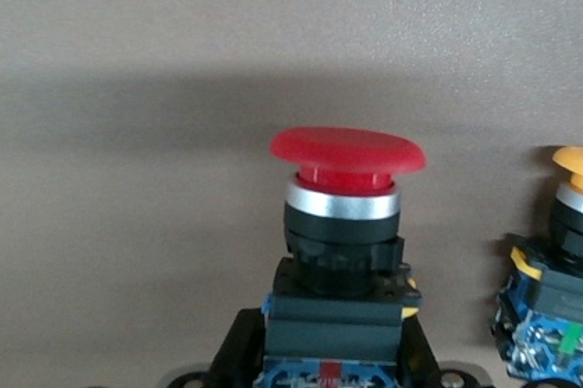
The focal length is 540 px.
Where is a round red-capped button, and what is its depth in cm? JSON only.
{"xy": [342, 160], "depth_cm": 12.3}
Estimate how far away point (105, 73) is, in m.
0.188
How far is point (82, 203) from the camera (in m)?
0.195
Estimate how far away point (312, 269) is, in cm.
12.9
